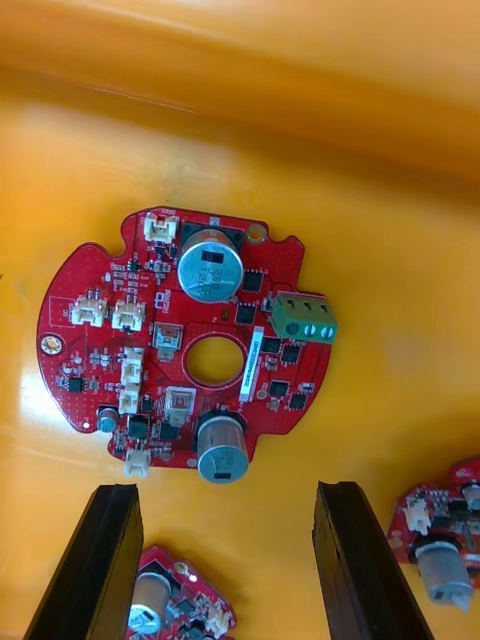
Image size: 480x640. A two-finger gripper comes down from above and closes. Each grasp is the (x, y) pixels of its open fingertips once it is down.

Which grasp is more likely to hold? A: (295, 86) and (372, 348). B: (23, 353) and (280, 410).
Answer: B

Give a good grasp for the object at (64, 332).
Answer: [[15, 320], [274, 232]]

